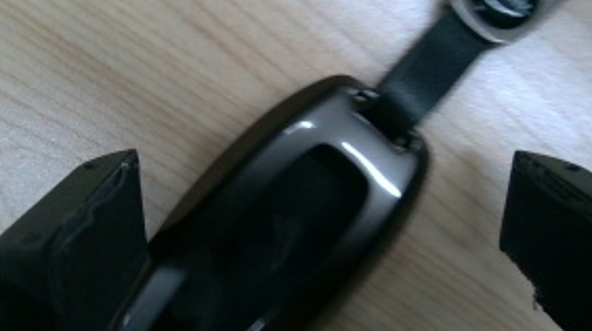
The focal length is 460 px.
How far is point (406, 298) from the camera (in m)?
0.113
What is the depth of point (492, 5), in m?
0.097
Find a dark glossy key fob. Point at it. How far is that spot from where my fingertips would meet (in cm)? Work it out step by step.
Where the fingertips would meet: pixel (318, 174), depth ≈ 11.2 cm
Dark glossy key fob: pixel (294, 208), depth ≈ 9.4 cm
Ahead = object depth − fingertip depth = 9.4 − 11.2 = -1.8 cm
Right of the fingertips ≈ -0.6 cm
Down from the fingertips ≈ 0.6 cm
Straight-line distance = √(ahead² + right² + down²) = √((-1.8)² + (-0.6)² + 0.6²) = 2.0 cm
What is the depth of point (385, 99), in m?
0.094
